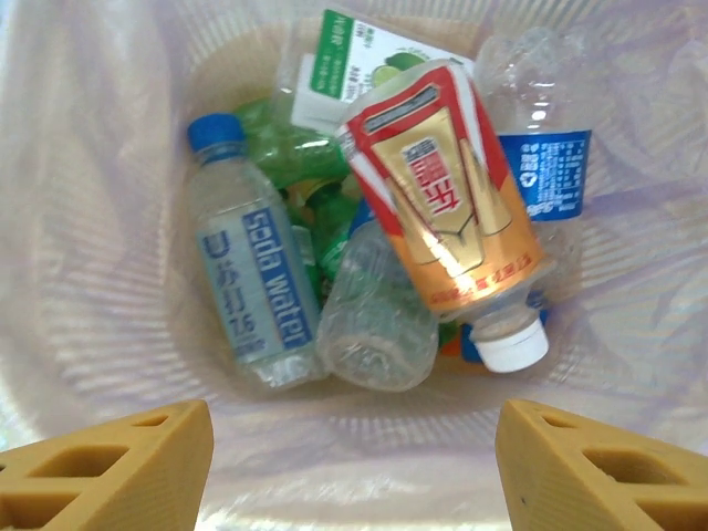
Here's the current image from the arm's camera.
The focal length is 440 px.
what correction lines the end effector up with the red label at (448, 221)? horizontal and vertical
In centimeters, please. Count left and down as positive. -3.6, -1.0
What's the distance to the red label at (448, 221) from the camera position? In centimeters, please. 17.1
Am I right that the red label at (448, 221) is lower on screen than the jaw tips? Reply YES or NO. NO
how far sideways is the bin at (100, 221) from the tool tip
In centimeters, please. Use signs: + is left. +10.5
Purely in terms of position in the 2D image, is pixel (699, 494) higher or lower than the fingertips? lower
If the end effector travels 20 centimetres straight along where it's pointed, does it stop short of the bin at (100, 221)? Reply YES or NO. NO
